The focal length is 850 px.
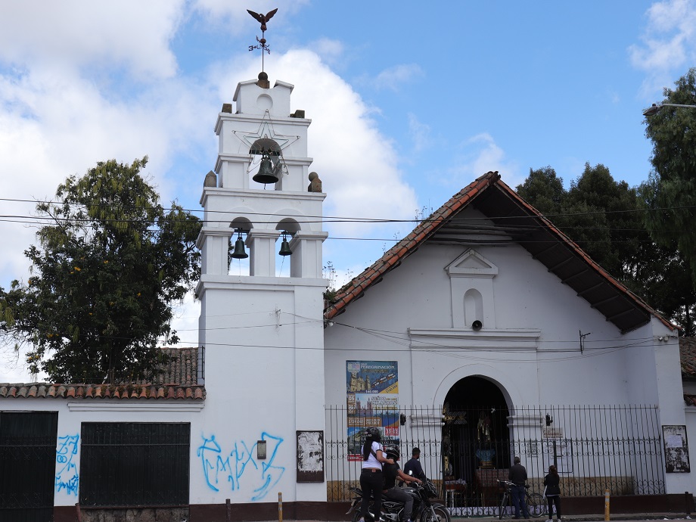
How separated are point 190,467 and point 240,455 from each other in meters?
1.00

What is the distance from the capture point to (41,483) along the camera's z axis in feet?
50.2

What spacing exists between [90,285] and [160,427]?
871cm

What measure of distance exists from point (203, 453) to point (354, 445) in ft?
11.6

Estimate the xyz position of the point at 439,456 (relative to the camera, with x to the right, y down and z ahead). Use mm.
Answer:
(2021, 4338, 18795)

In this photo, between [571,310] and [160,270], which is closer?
[571,310]

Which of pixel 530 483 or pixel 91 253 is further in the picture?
pixel 91 253

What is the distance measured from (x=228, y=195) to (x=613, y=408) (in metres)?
10.4

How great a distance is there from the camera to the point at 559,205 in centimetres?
3175

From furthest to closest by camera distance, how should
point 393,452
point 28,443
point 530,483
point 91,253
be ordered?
point 91,253
point 530,483
point 28,443
point 393,452

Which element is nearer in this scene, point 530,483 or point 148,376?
point 530,483

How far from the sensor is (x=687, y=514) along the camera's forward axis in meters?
18.4

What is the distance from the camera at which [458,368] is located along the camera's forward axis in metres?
19.6

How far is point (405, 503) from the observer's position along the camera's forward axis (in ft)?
40.3

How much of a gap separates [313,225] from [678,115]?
9165 millimetres

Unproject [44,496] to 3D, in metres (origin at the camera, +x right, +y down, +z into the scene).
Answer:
(-5.50, 4.27, 15.26)

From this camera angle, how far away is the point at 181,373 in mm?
28147

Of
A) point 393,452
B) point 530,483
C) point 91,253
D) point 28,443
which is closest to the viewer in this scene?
point 393,452

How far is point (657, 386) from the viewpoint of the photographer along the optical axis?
19048 mm

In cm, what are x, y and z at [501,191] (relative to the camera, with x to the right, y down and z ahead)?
(351, -159, 1931)

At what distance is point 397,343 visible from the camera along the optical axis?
1935cm

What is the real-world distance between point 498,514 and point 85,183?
1476 cm

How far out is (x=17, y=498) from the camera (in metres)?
15.1
